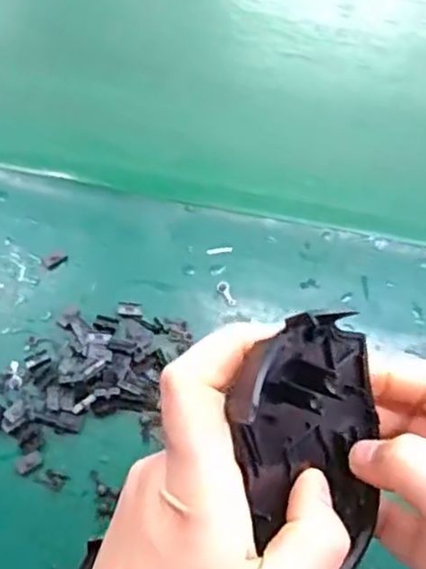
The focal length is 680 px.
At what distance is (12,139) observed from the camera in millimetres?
434

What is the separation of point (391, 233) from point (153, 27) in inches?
8.39

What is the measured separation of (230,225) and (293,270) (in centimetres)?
4.7

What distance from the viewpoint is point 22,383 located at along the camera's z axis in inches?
14.43

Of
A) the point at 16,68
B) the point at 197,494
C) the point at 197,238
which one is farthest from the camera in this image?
the point at 16,68

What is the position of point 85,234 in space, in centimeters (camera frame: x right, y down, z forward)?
(-7.6, -3.0, 40.0)

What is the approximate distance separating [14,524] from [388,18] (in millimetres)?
398

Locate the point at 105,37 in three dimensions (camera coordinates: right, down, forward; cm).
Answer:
(-7.5, -16.9, 46.7)

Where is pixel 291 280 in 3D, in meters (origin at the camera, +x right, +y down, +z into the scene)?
(0.045, -0.002, 0.400)

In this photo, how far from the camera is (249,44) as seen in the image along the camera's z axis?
465mm

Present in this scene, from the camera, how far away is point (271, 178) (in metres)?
0.442

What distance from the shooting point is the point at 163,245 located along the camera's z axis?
15.88 inches

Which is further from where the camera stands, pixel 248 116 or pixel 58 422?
pixel 248 116

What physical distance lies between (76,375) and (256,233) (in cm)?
13.6

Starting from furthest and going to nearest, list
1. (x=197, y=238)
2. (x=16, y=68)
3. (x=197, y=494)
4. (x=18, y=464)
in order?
(x=16, y=68)
(x=197, y=238)
(x=18, y=464)
(x=197, y=494)

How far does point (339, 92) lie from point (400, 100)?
0.039 metres

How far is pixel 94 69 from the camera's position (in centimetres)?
46.0

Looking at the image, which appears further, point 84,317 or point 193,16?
point 193,16

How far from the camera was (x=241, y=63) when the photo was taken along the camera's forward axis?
1.520 feet

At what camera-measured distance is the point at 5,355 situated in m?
0.372

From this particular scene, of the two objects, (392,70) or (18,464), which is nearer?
(18,464)

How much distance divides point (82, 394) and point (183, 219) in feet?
0.404

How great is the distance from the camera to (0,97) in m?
0.443
